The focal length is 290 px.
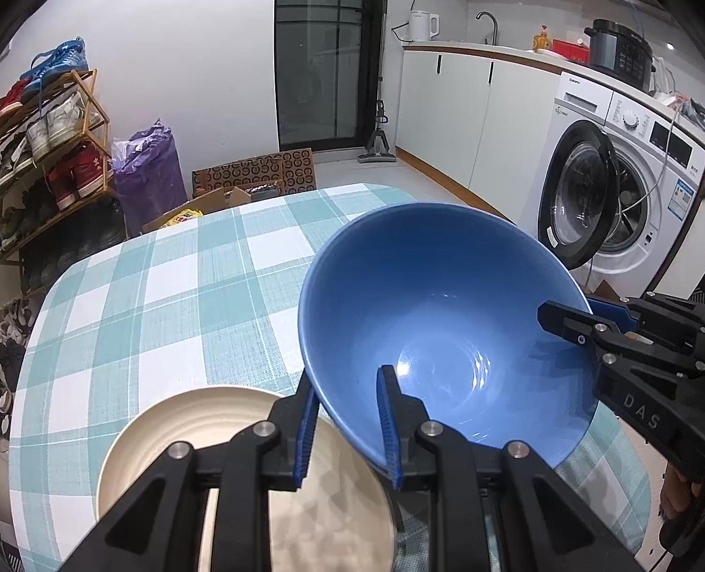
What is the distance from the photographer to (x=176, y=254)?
1.157ft

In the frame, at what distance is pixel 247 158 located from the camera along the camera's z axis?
40.16 inches

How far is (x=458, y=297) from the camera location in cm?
20.2

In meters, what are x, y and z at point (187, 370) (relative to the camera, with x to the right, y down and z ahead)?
(-0.155, 0.078, 0.228)

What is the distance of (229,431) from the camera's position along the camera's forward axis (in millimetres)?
176

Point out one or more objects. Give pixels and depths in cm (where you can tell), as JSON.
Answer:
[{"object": "cream plate", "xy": [198, 433], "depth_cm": 17.0}, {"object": "table", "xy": [166, 293], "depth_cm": 29.8}, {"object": "washer", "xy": [633, 195]}, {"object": "bowl", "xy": [441, 326], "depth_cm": 20.1}]

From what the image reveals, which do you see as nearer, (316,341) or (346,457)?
(316,341)

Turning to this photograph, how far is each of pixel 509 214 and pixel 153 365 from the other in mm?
1427

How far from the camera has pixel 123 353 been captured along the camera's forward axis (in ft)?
0.754

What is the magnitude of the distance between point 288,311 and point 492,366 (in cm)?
19.8

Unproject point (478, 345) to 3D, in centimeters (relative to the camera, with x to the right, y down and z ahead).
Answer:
(9.1, 4.2, 19.1)

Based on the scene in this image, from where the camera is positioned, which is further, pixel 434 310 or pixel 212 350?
pixel 212 350

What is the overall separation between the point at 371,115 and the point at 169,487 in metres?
2.046

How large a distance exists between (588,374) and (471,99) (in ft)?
4.966

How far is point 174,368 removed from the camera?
22.7cm

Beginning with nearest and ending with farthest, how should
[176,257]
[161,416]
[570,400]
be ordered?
[570,400] < [161,416] < [176,257]

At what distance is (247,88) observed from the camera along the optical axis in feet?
2.718

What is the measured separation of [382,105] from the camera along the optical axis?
64.42 inches
